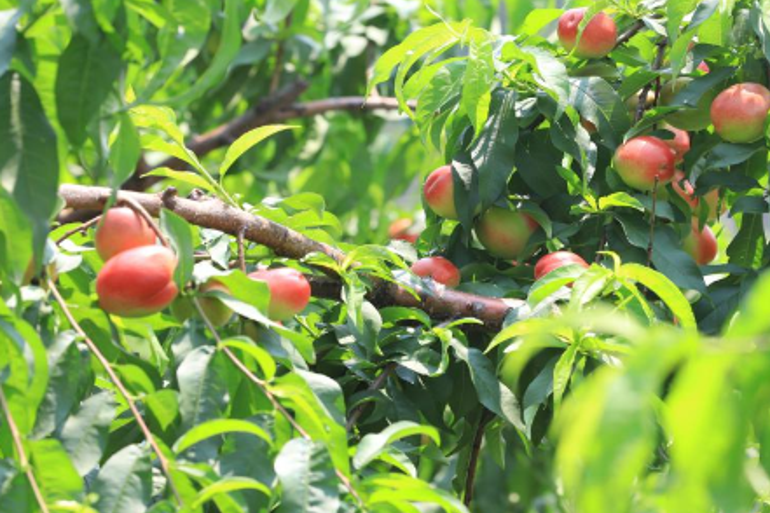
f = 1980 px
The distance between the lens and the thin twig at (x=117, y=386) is 4.7 ft.
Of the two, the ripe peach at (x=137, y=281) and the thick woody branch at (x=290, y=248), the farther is the thick woody branch.
